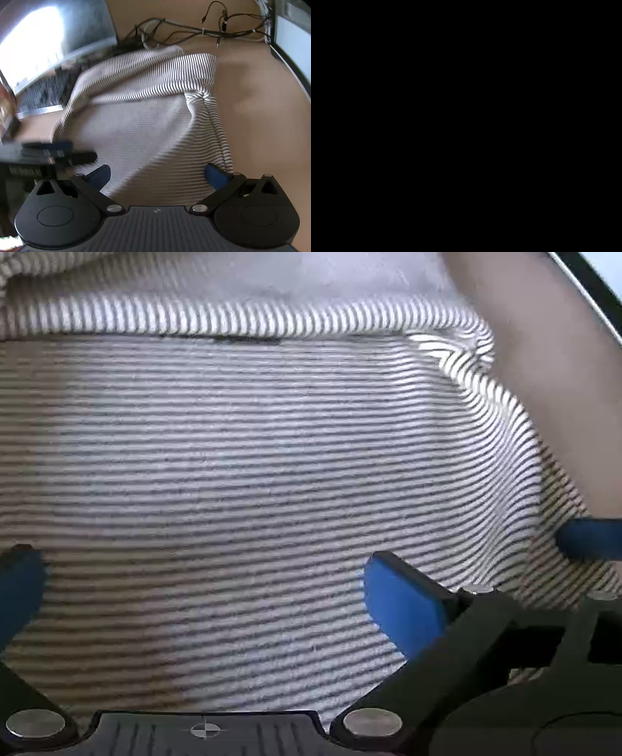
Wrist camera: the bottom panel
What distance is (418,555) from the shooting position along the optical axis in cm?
19.9

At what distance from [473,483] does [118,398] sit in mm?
136

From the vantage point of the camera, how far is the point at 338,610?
178mm

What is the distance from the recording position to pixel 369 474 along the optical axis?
21.4cm

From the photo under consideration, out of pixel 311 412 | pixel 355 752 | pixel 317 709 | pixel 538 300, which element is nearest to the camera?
pixel 355 752

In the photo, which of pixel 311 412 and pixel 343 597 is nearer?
pixel 343 597

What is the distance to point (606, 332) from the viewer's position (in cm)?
42.7

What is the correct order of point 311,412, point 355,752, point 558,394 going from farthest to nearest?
point 558,394 → point 311,412 → point 355,752

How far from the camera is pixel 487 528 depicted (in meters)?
0.209

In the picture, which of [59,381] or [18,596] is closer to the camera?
[18,596]

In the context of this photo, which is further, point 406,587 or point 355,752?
point 406,587

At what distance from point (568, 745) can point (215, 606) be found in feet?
0.379

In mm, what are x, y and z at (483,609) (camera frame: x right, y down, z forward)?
(32, 20, 101)

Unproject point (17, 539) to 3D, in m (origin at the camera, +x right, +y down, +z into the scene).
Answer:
(-0.078, 0.011, 0.142)

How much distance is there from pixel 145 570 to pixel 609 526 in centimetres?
18.5

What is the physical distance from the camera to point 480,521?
210 mm

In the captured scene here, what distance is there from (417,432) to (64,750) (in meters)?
0.199

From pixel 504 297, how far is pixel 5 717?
39.9 centimetres

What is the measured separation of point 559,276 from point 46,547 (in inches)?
18.72

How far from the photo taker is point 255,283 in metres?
0.245

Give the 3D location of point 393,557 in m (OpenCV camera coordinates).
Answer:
(0.021, 0.014, 0.146)

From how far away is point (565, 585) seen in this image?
23.0 centimetres

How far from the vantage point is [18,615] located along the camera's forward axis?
11.6cm
